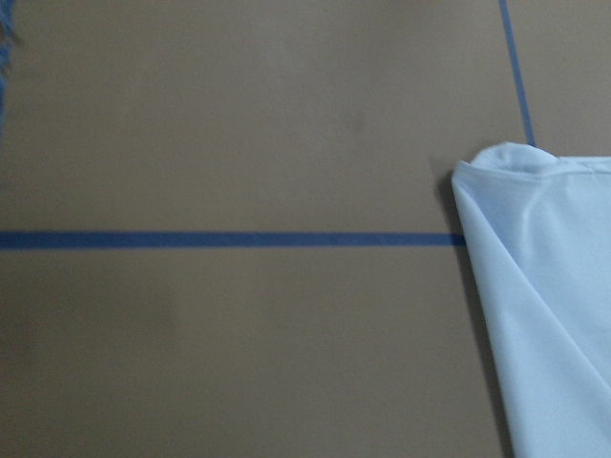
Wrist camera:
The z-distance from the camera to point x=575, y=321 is 36 centimeters.
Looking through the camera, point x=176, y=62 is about 29 centimeters away.
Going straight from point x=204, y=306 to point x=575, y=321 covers 30 centimeters.
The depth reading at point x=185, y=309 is 25 centimeters.
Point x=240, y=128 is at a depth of 29 centimeters.
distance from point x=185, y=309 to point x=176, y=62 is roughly 16 centimeters
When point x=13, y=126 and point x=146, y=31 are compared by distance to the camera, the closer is point x=13, y=126.
